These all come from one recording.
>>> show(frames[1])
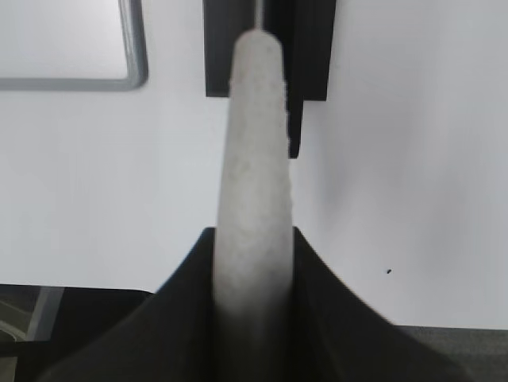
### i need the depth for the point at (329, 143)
26.6 centimetres

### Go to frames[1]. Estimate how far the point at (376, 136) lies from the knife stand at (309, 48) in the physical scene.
7.5 centimetres

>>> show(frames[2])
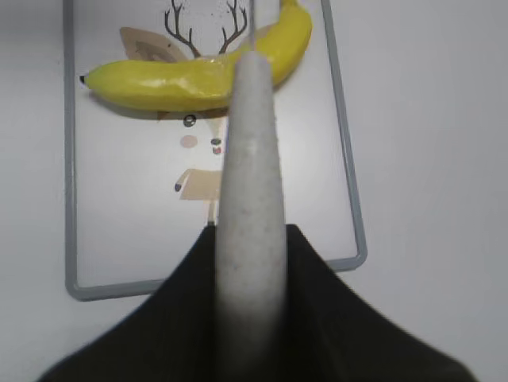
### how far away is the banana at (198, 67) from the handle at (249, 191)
21.1 centimetres

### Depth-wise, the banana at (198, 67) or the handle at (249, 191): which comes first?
the handle

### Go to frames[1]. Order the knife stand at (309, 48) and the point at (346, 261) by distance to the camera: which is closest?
the knife stand at (309, 48)

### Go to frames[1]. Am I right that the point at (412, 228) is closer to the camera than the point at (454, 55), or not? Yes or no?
no

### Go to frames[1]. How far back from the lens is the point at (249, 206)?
9.2 centimetres

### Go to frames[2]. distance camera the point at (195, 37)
32.2 centimetres

